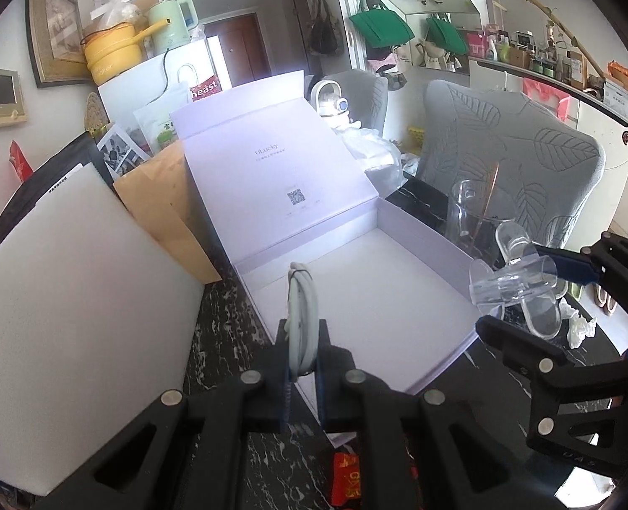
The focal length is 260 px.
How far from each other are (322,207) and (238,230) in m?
0.11

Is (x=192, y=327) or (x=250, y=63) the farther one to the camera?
(x=250, y=63)

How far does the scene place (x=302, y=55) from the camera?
2.46m

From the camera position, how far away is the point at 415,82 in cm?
182.1

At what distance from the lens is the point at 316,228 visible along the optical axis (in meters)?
0.33

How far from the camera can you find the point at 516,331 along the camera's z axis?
0.09 m

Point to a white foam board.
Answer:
(72, 280)

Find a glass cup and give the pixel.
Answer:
(471,213)

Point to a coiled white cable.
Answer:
[301, 314]

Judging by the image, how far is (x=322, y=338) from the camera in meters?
0.10

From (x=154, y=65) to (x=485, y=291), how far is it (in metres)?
1.11

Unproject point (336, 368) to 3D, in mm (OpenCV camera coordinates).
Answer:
(8, 40, 84)

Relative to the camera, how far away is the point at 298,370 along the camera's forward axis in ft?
0.29

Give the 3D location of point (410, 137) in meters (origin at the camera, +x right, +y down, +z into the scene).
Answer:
(0.924, -1.118, 2.153)

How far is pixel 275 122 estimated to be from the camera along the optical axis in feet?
1.19

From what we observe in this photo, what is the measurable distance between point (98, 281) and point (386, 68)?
6.905 ft

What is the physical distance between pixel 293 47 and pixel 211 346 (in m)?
3.48

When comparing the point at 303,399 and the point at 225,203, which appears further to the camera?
the point at 225,203

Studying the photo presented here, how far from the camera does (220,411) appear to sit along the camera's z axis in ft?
0.19

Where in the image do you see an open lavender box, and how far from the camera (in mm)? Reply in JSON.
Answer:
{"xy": [420, 255], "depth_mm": 325}
